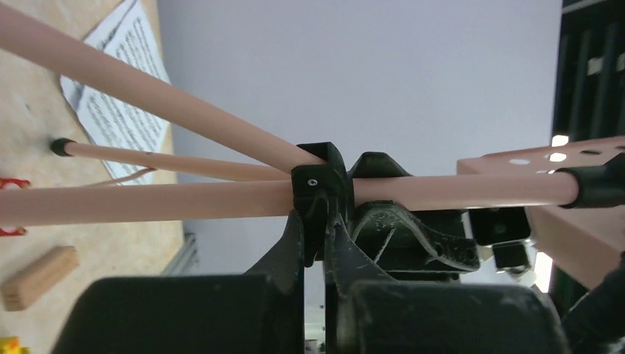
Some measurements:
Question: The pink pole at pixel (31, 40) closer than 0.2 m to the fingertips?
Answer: Yes.

